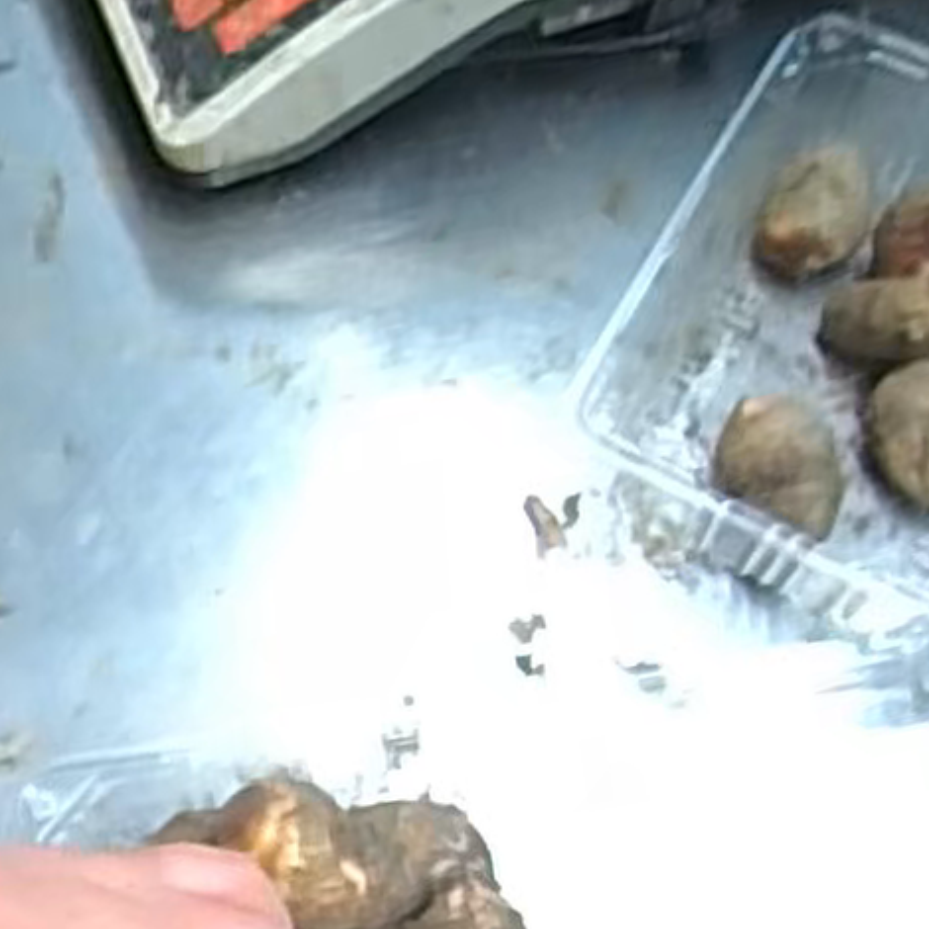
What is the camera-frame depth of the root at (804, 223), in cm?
47.3
